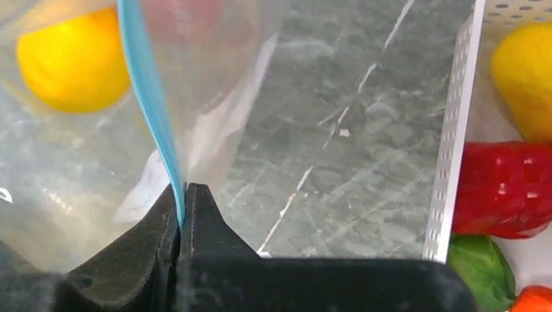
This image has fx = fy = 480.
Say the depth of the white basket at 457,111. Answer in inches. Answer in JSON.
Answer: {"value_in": 13.2}
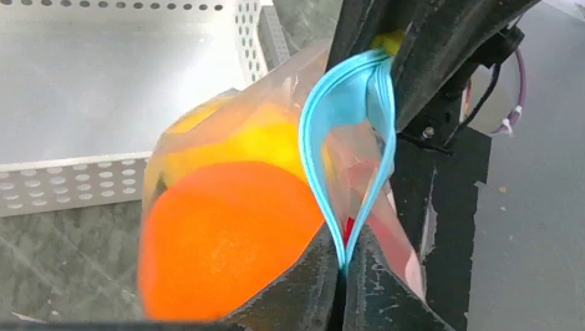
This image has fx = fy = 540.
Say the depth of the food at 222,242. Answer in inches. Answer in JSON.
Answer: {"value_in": 6.6}
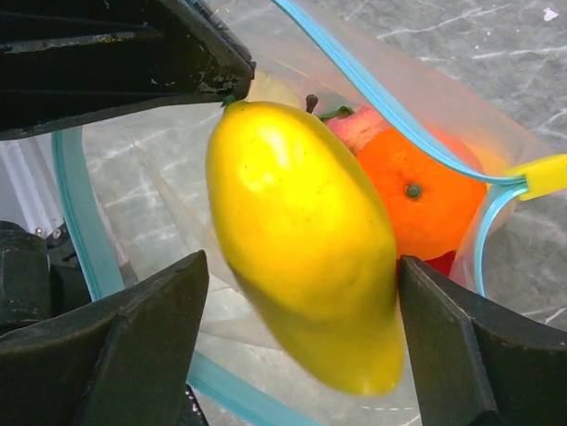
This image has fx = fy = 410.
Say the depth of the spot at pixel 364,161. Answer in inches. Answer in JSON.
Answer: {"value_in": 8.1}
